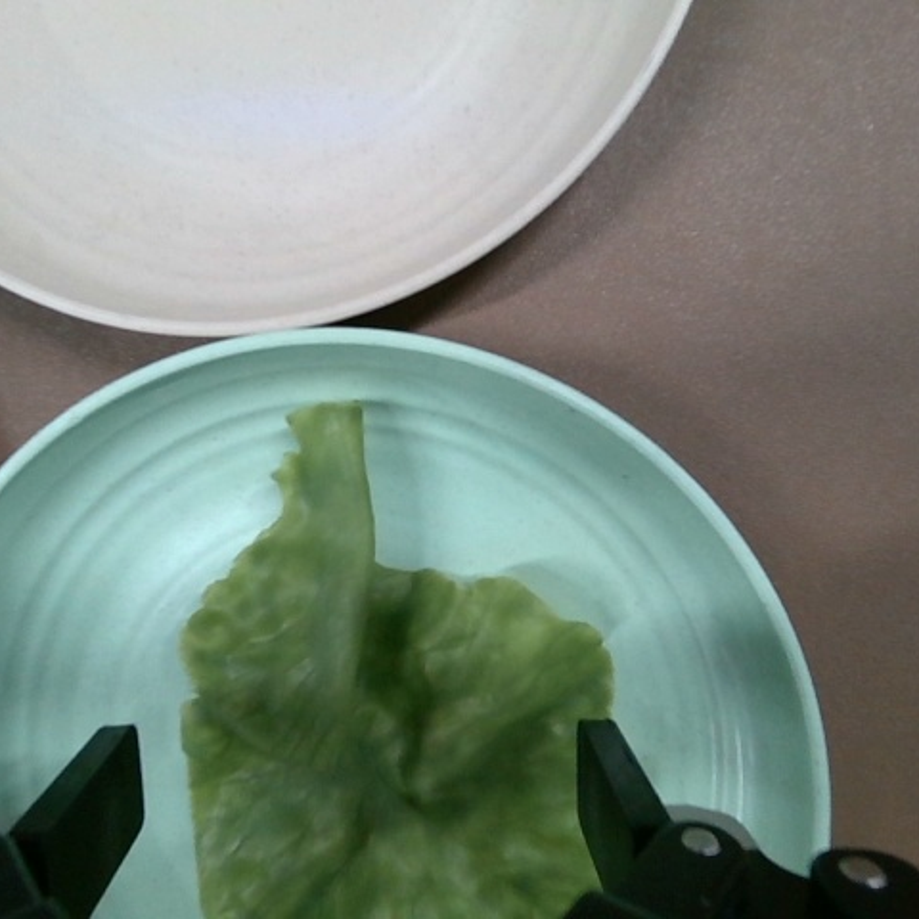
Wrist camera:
(1) How much more forward travel do the fingers need to be level with the cream plate at pixel x=232, y=154? A rough figure will do. Don't use digits.
Solution: sixteen millimetres
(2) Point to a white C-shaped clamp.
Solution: no white C-shaped clamp in this image
(3) Where in the image can you see the crinkled green lettuce leaf?
Solution: x=387, y=718
